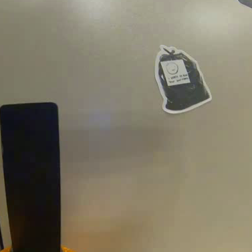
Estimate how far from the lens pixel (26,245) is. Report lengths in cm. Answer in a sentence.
Along the camera's viewing axis, pixel (26,245) is 9.7 cm out.
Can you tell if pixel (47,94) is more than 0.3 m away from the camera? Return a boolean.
false
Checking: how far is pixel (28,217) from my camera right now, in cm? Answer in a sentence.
In camera coordinates, pixel (28,217) has a depth of 9.7 cm.
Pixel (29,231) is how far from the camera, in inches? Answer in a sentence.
In this image, the depth of pixel (29,231) is roughly 3.8 in.
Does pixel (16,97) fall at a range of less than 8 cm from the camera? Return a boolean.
false
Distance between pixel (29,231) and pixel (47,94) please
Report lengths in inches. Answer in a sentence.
The segment joining pixel (29,231) and pixel (47,94) has a length of 4.0 in.
